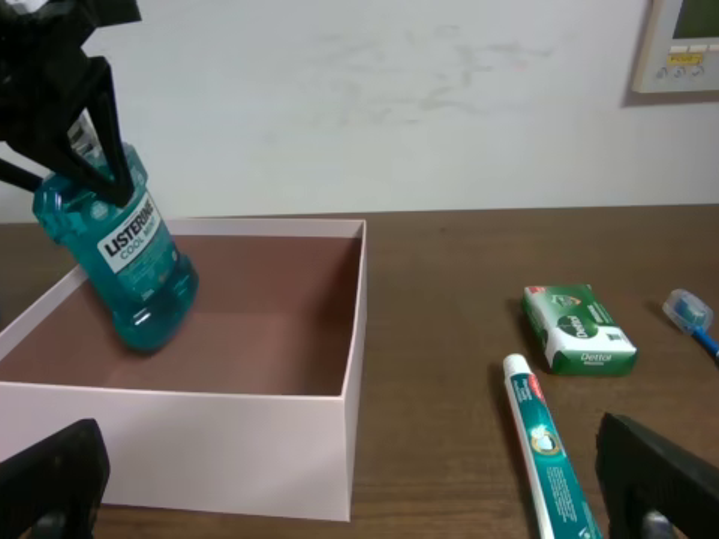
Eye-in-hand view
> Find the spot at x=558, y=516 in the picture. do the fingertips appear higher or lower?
higher
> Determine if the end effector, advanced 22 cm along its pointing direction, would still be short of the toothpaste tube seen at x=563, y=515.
no
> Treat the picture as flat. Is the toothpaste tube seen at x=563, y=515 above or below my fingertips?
below
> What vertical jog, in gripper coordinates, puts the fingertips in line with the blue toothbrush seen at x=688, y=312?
12.3 cm down
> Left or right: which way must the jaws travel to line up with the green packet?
right
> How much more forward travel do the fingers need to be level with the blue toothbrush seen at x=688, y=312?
27.0 cm
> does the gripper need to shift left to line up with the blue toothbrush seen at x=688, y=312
no
